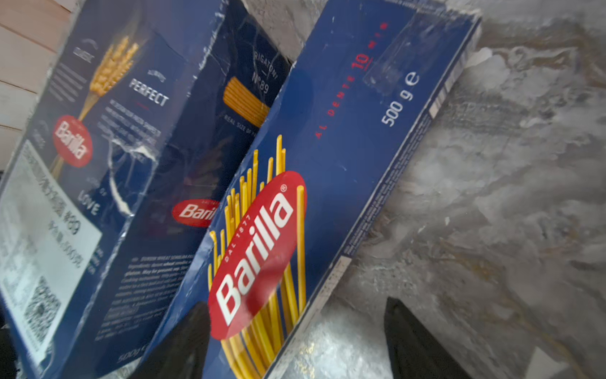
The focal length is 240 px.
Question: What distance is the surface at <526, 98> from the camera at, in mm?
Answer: From where the picture was taken, the surface at <526, 98> is about 113 mm away.

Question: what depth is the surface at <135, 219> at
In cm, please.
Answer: The z-distance from the camera to the surface at <135, 219> is 10.6 cm.

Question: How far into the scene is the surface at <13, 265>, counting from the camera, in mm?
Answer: The camera sees the surface at <13, 265> at a depth of 130 mm.

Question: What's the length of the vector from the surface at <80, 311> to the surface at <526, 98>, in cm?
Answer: The distance from the surface at <80, 311> to the surface at <526, 98> is 22.2 cm.

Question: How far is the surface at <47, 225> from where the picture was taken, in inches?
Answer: The surface at <47, 225> has a depth from the camera of 4.8 in.

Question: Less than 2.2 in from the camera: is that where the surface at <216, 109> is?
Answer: no

